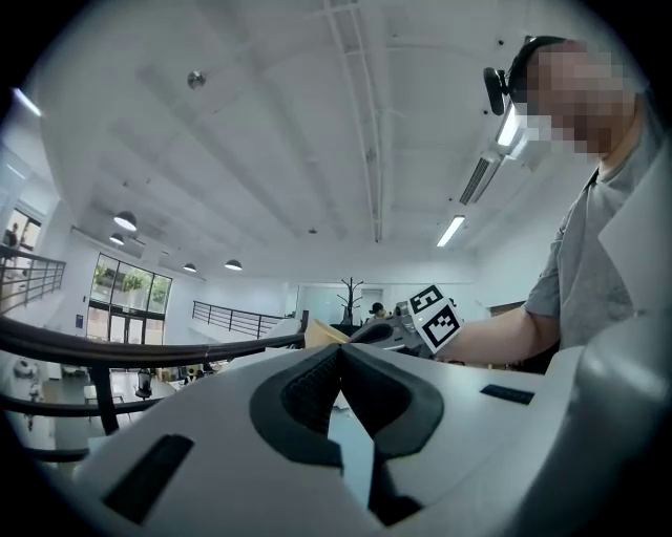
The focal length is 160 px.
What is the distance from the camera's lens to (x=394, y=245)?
14.739ft

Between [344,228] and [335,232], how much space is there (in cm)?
36.3

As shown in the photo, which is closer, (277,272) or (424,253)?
(424,253)

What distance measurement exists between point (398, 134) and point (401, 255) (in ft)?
10.56

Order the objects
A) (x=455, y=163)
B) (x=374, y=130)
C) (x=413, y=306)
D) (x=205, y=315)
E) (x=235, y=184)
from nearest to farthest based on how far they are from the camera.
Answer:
1. (x=413, y=306)
2. (x=374, y=130)
3. (x=455, y=163)
4. (x=235, y=184)
5. (x=205, y=315)

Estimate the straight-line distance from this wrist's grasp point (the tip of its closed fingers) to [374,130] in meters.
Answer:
2.33

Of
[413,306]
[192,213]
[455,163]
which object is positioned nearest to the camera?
[413,306]

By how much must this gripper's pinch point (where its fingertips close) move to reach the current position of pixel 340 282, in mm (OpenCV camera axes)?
(126, 435, 4525)

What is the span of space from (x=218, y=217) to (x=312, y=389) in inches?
202.27

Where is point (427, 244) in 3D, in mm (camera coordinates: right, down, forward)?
(2682, -624, 4243)

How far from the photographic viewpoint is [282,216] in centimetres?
407.2

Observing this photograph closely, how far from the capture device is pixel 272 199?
11.245ft

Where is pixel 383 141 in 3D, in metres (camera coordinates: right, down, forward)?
(0.645, -1.700, 1.771)

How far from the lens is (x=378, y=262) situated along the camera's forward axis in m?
4.49

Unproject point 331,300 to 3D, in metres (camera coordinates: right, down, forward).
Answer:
(-0.147, 1.041, 4.716)

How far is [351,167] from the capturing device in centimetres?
245.0

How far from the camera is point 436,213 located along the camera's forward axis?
10.357 ft

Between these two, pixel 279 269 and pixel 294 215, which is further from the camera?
pixel 279 269

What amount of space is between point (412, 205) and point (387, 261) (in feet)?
5.92

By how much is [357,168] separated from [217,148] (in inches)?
98.37

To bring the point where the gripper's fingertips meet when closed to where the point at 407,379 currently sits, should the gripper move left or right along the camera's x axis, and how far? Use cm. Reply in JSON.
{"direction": "right", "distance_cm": 2.4}

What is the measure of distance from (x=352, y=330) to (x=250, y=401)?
1307 millimetres

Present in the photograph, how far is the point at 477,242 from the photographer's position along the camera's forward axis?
3542mm

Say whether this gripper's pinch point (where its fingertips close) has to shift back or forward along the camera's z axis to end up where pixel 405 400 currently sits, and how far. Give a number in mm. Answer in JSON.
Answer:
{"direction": "back", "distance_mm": 58}

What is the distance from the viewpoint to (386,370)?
0.222 ft

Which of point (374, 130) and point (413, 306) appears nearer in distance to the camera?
point (413, 306)

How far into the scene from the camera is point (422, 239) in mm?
4316
